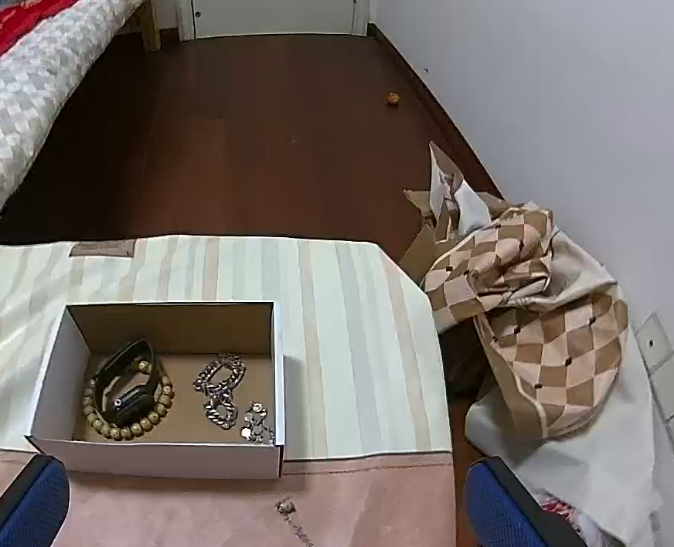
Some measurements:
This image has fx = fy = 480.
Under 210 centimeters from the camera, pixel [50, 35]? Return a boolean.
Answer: True
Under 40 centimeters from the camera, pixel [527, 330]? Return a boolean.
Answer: False
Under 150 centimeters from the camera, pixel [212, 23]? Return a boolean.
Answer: False
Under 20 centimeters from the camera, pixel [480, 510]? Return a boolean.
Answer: True
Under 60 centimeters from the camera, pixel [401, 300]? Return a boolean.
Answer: True
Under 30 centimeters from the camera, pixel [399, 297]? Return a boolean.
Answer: False
